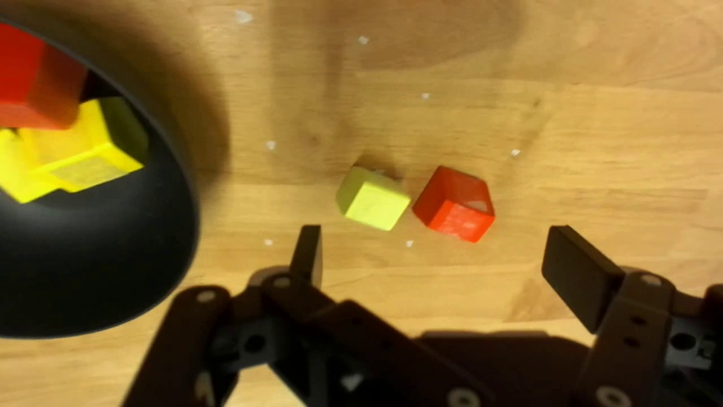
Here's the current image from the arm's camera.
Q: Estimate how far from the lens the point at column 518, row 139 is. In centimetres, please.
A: 27.8 cm
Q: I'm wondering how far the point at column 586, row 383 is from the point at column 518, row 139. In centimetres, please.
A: 22.9 cm
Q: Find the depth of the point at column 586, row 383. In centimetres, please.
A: 7.2 cm
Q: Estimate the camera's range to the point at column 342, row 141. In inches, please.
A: 10.2 in
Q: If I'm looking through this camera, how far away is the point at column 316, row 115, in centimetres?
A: 24.6 cm
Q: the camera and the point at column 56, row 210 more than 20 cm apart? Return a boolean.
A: true
